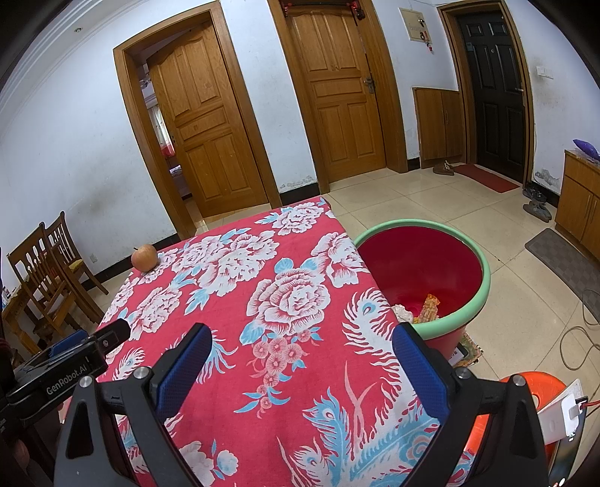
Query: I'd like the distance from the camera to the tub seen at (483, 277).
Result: About 23.8 cm.
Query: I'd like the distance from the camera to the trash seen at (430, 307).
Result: About 43.3 cm.
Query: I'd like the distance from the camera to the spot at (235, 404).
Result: About 19.2 cm.
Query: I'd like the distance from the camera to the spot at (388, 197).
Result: About 169.3 cm.
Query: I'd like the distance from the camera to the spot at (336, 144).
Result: About 201.0 cm.
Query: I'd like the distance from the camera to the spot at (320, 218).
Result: About 45.8 cm.
